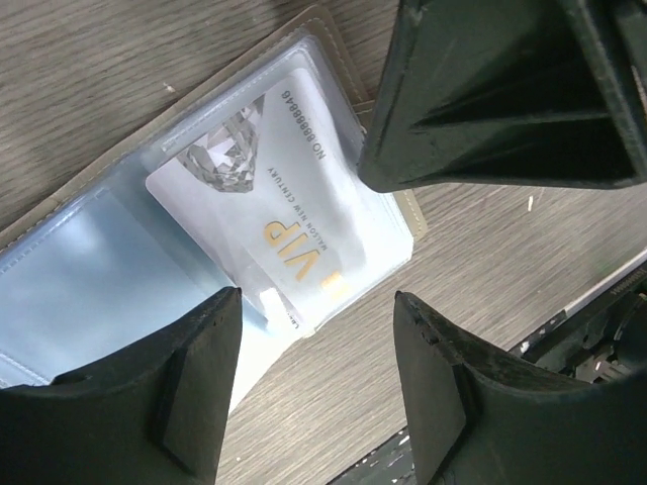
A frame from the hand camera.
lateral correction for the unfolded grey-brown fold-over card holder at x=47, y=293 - Left
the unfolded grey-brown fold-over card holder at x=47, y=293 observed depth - 0.127 metres
